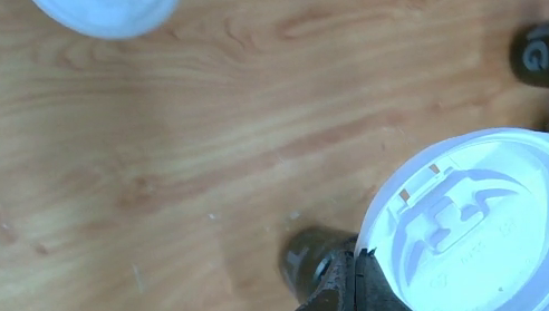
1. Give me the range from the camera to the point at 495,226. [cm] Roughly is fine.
15 centimetres.
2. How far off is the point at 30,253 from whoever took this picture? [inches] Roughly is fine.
14 inches.
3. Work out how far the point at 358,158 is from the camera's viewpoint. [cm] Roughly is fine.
Somewhere near 44 centimetres.
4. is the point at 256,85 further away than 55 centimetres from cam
nope
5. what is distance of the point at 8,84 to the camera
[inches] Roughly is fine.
13 inches, roughly.
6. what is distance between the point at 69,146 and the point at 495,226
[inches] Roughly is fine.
Somewhere around 12 inches.
